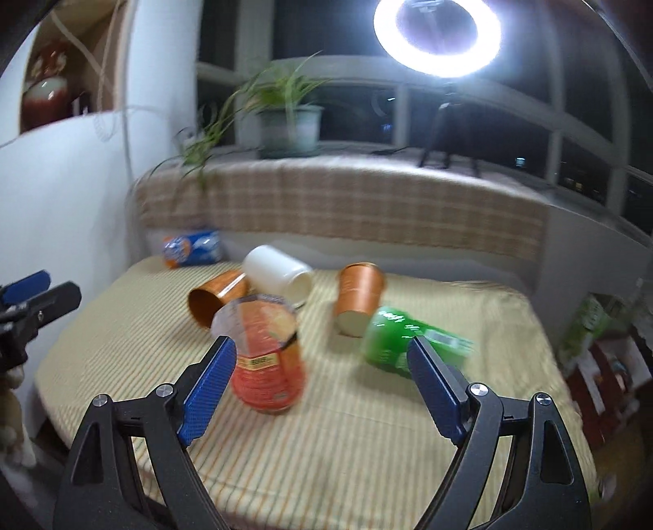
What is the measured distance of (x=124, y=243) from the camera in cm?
49.6

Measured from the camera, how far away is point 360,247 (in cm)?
45.8

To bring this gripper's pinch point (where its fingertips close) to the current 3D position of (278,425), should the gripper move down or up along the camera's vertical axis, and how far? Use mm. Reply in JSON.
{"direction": "down", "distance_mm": 118}

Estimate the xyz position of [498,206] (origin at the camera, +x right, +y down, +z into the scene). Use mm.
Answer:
(317, -116, 361)

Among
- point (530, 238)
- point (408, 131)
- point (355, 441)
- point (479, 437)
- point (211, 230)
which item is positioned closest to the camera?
point (479, 437)

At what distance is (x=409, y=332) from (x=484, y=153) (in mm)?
1173

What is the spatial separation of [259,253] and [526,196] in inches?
19.39

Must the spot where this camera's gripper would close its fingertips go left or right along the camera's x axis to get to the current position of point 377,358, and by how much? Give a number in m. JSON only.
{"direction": "right", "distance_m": 0.061}

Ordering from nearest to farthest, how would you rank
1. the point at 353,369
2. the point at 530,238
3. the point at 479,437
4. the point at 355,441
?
the point at 479,437 → the point at 355,441 → the point at 353,369 → the point at 530,238

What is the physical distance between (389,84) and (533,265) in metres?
0.93

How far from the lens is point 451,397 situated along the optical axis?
0.07 meters

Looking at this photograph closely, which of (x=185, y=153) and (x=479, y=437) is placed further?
(x=185, y=153)

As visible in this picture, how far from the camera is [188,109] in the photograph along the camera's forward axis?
604mm

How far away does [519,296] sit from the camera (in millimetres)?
372

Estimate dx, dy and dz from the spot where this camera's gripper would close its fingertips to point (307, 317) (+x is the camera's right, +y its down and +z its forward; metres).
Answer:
(-0.022, 0.031, 0.229)

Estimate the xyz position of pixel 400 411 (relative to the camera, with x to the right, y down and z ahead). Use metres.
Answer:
(0.083, 0.148, 0.224)

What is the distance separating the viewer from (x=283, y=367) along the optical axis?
19.9cm

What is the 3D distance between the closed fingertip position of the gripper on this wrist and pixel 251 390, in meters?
0.12

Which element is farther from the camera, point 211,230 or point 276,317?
point 211,230

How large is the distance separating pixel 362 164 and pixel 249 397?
386 mm

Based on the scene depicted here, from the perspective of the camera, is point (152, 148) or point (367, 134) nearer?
point (152, 148)

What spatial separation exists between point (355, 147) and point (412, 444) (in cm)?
111.7

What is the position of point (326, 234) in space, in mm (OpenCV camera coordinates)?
(9, -67, 457)

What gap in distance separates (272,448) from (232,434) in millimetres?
43

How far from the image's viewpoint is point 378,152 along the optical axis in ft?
2.01

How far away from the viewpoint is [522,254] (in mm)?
387

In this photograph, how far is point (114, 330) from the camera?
0.30 meters
